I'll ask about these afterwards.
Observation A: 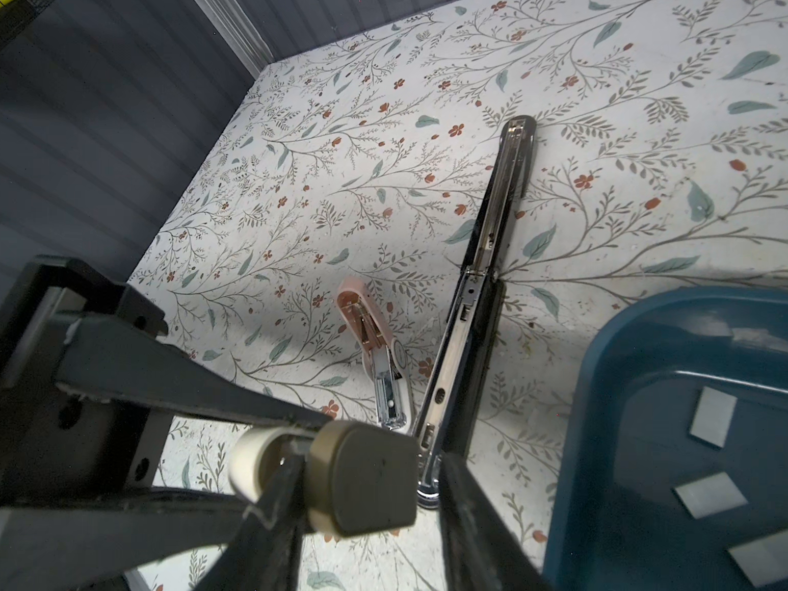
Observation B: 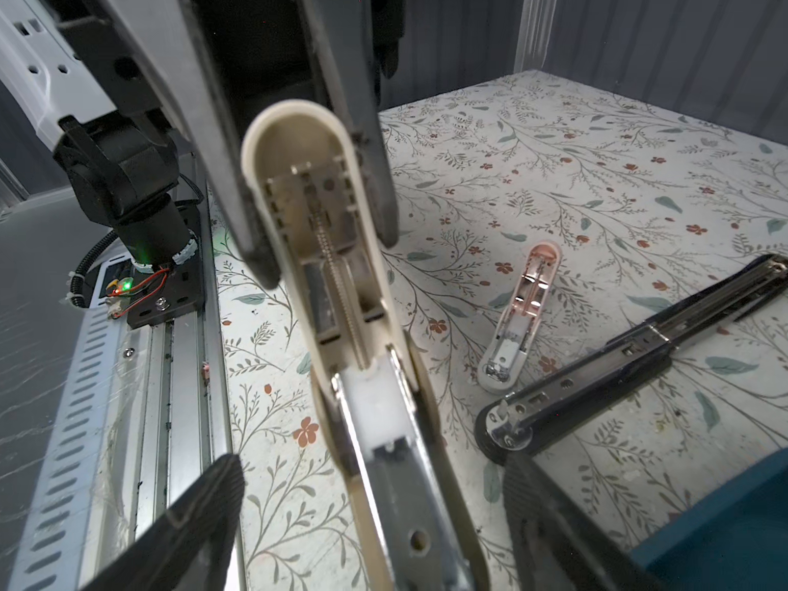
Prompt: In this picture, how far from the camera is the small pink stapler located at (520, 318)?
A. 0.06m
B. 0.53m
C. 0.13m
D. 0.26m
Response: D

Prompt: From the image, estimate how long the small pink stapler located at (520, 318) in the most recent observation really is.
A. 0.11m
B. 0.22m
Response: A

